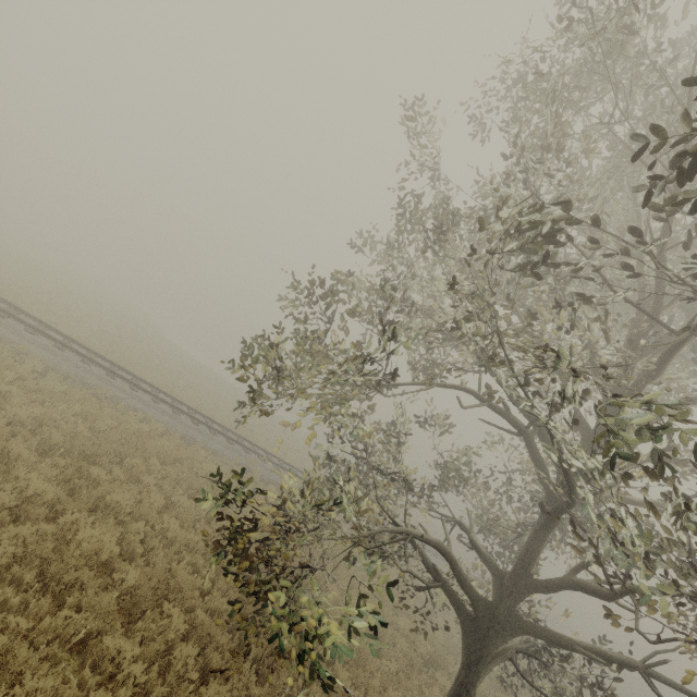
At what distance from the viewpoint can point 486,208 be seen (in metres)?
8.34

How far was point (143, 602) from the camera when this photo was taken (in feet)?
21.0

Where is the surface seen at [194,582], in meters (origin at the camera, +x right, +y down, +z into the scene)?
(-3.33, 5.05, 7.53)

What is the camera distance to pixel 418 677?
10203 millimetres

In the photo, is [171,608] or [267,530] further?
[171,608]

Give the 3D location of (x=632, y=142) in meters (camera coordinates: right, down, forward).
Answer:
(6.47, -4.71, 7.95)

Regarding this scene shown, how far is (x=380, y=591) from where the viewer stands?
15.6 ft

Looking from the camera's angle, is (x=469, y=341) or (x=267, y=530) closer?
(x=267, y=530)

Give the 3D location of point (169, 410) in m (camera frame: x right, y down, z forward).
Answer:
(-8.56, 2.94, 16.66)

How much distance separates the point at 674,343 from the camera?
5.89m

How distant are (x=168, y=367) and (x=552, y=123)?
95.1 ft

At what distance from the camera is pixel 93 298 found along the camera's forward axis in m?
33.7

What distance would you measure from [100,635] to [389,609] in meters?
10.9

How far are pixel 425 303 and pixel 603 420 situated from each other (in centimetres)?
754

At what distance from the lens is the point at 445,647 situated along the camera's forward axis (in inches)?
538

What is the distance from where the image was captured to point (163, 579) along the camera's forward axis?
7496 millimetres

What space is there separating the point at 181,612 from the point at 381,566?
4176 millimetres

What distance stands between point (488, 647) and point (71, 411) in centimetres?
1283

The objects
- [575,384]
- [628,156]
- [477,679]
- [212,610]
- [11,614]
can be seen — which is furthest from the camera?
[628,156]

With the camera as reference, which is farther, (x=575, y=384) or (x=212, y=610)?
(x=212, y=610)

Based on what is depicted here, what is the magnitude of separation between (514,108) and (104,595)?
12.8m

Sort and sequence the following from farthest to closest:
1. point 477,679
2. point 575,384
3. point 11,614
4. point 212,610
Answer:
1. point 212,610
2. point 477,679
3. point 11,614
4. point 575,384
